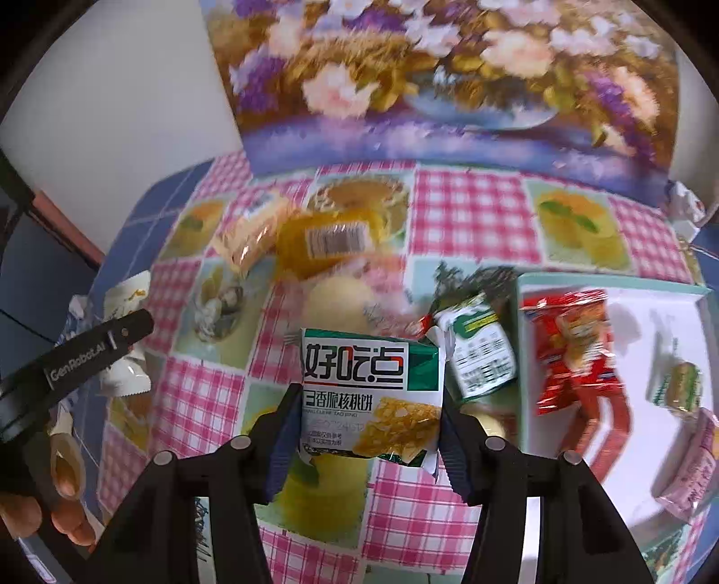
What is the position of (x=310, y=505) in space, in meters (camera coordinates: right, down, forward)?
(-0.040, 0.139, 0.166)

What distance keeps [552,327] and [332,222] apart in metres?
0.177

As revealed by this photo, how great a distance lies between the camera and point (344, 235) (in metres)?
0.203

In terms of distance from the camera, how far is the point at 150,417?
22.4cm

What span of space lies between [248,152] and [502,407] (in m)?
0.415

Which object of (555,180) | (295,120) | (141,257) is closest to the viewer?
(555,180)

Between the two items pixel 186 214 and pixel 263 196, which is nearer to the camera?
pixel 263 196

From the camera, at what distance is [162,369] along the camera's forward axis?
24.5 cm

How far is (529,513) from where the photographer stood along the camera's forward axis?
0.129 metres

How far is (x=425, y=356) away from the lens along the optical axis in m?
0.104

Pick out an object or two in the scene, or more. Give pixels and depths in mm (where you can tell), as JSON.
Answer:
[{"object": "orange-striped wrapper", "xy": [252, 234], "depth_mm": 244}, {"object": "flower painting", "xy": [450, 77]}, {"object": "pale round bun", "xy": [339, 299], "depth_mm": 182}, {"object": "yellow pack", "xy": [333, 241], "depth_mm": 204}, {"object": "green-and-white biscuit packet", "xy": [371, 395], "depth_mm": 103}, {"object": "red snack bag", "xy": [573, 351], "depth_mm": 131}]

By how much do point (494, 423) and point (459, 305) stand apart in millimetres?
81

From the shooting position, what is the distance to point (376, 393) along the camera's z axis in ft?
0.336

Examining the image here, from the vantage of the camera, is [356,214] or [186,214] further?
[186,214]

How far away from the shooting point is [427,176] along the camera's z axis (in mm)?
270

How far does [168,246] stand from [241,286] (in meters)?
0.205

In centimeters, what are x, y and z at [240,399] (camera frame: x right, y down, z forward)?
(-10.5, 7.1, 21.2)

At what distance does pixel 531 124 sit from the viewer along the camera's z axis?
201 mm
